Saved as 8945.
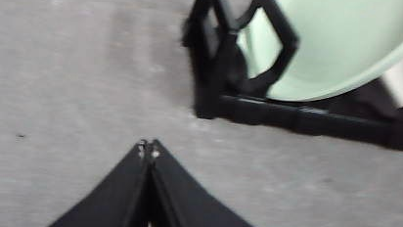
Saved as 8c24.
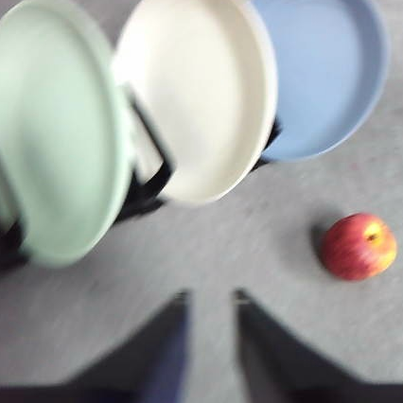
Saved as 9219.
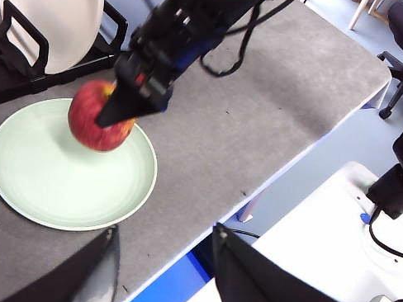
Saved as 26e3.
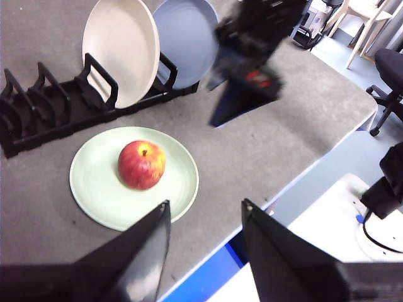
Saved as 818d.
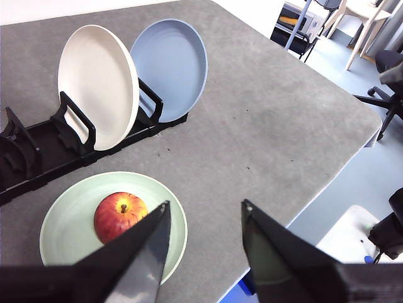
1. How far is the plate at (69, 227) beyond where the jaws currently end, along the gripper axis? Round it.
Looks like 24 centimetres.
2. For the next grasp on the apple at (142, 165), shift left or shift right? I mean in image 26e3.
Confirmed: left.
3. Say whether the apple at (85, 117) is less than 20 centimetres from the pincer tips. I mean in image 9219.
No
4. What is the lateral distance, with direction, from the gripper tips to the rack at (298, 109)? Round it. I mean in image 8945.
Estimate: 12 centimetres right.
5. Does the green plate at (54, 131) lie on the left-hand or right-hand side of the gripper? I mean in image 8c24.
Left, I think.
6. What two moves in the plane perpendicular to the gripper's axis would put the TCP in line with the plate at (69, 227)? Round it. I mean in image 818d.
I'd say 20 centimetres left and 18 centimetres down.
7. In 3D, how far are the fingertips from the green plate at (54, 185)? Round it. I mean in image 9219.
Estimated at 34 centimetres.
